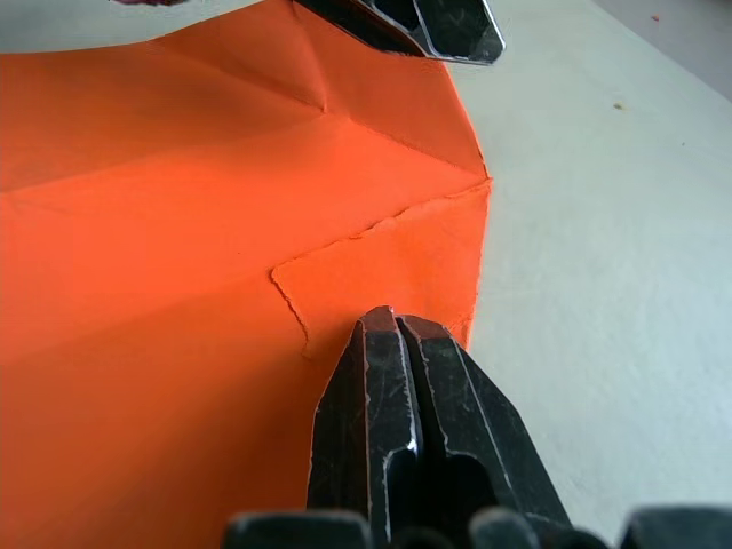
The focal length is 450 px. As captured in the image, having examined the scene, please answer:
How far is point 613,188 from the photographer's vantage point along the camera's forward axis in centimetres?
15.2

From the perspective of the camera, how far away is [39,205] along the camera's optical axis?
0.352ft

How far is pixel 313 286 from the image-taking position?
108 millimetres

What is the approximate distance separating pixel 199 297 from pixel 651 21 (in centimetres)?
26.3

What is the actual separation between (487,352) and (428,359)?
4.4 centimetres

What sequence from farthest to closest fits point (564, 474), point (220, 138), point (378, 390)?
1. point (220, 138)
2. point (564, 474)
3. point (378, 390)

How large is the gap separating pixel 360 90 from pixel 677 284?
0.114 metres

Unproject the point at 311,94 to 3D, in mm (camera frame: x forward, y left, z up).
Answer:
(139, 17, 55)

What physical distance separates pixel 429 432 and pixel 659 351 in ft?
0.291

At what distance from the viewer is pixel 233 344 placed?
0.320 ft

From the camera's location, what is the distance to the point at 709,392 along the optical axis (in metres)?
0.113

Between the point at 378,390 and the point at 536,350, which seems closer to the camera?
the point at 378,390

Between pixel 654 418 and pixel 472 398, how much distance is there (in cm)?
7.0

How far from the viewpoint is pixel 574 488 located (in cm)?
9.5

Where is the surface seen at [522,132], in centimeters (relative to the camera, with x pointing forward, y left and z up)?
(15.7, -5.5, 4.9)

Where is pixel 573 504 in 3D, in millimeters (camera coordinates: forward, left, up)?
(93, -43, -49)

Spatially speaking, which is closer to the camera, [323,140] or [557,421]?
[557,421]

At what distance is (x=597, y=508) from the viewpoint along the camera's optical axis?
0.305 feet

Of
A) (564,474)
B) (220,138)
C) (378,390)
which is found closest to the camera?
(378,390)

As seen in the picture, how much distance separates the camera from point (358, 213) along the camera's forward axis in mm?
122

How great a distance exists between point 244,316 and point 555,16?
0.209 meters

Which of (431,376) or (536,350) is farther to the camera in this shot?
(536,350)

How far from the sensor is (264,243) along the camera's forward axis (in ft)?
0.367
